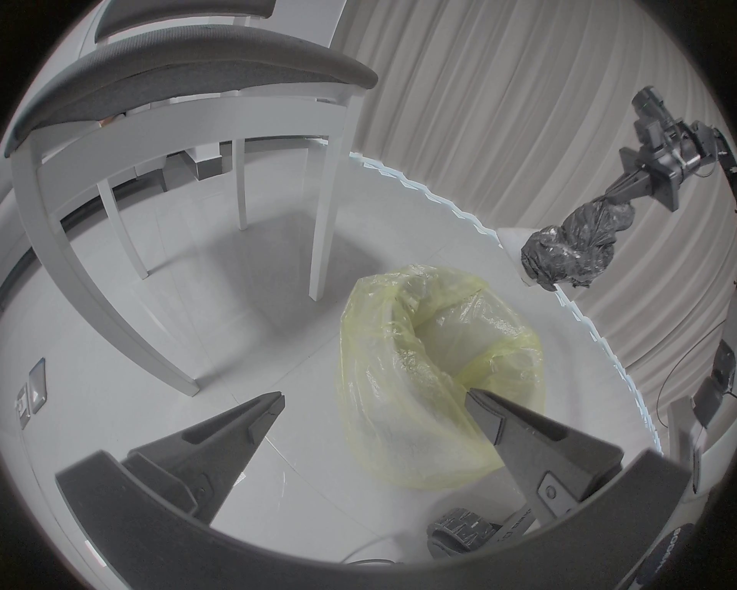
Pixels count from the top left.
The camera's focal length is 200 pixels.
Prompt: What's the camera depth reading for the spot at pixel (533, 373)?
A: 42.0 centimetres
B: 19.8 centimetres
Response: B

Prompt: Please report the distance between the lens and the spot at pixel (418, 205).
A: 110.6 centimetres
B: 69.2 centimetres
Response: A

Prompt: What's the distance from my viewpoint to the spot at pixel (323, 399)?
A: 149.3 centimetres
B: 71.2 centimetres
C: 33.9 centimetres
D: 313.3 centimetres
Response: C

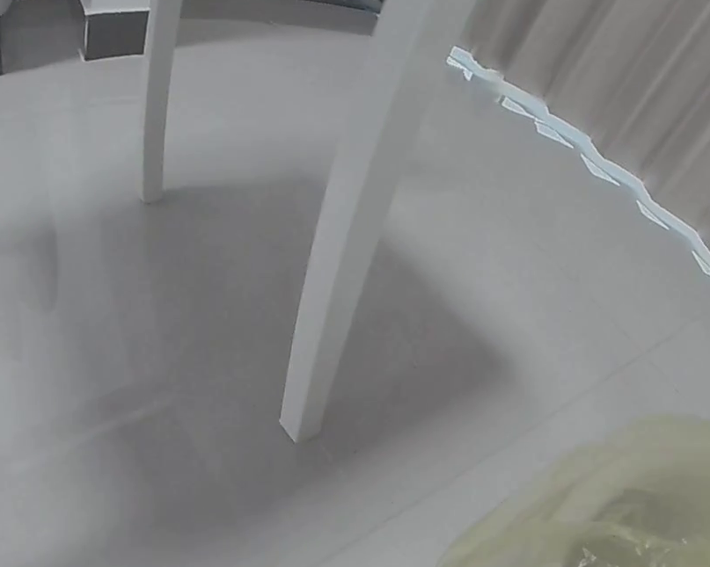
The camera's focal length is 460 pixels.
Prompt: What's the camera depth reading for the spot at pixel (535, 86)?
A: 146.4 centimetres
B: 248.4 centimetres
Response: A

Prompt: Please report the distance between the lens and the spot at pixel (340, 246).
A: 25.2 centimetres
B: 43.0 centimetres
C: 14.8 centimetres
Response: A

Prompt: What's the distance from my viewpoint to the spot at pixel (320, 352)?
A: 30.3 centimetres
B: 5.2 centimetres
C: 9.4 centimetres
D: 16.9 centimetres
Response: A

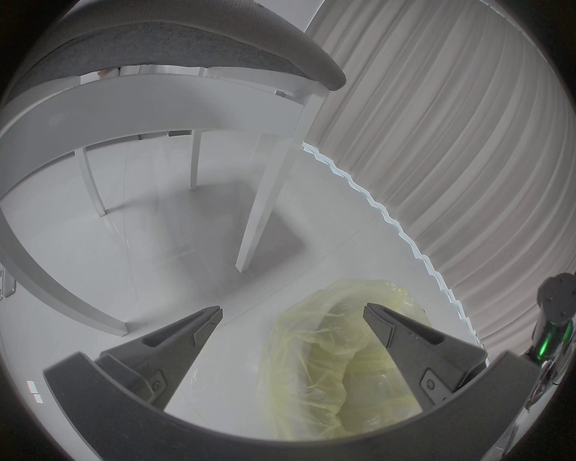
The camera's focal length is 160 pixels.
Prompt: What's the camera depth reading for the spot at pixel (279, 166)?
A: 36.2 centimetres
B: 10.8 centimetres
C: 19.8 centimetres
Response: C

Prompt: Please report the distance between the lens and the spot at pixel (229, 196).
A: 101.5 centimetres
B: 57.7 centimetres
C: 178.6 centimetres
D: 314.3 centimetres
Response: B

Prompt: What's the distance from my viewpoint to the spot at pixel (372, 183)?
A: 121.4 centimetres
B: 242.9 centimetres
C: 973.2 centimetres
D: 486.2 centimetres
Response: A

